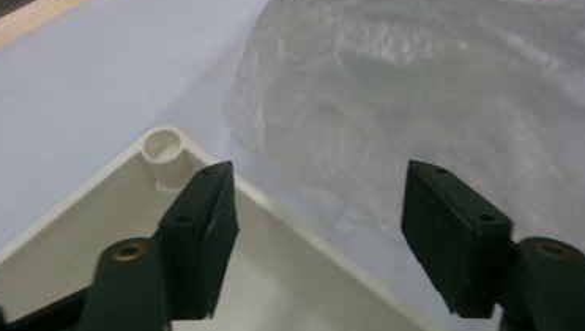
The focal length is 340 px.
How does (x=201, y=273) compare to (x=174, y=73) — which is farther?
(x=174, y=73)

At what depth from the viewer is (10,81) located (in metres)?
0.253

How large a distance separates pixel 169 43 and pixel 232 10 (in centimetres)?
6.8

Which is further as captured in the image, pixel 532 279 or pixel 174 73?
pixel 174 73

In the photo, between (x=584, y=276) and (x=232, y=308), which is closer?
(x=584, y=276)

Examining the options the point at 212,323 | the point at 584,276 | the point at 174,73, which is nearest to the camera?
the point at 584,276

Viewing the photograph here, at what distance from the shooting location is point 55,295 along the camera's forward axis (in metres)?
0.144

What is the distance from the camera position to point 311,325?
0.185 metres

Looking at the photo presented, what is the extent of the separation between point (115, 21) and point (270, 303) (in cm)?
26.8

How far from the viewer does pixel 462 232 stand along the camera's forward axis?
0.075m

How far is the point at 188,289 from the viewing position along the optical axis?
7.3cm

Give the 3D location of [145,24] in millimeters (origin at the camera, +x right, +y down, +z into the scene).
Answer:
(-128, -123, 295)

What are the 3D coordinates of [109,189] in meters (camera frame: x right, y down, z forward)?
(-0.075, 0.010, 0.139)

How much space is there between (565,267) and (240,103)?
227 mm

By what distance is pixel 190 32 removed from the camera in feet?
0.965

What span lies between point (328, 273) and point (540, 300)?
84mm

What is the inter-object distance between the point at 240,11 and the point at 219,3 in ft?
0.072

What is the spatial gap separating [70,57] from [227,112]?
139 mm

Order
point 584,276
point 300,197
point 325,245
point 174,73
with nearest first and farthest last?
point 584,276, point 325,245, point 300,197, point 174,73

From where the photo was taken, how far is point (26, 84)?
253 mm

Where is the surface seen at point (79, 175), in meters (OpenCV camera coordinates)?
(-0.140, 0.007, 0.221)

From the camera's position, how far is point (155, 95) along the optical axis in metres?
0.258

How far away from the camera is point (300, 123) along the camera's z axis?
24.9cm
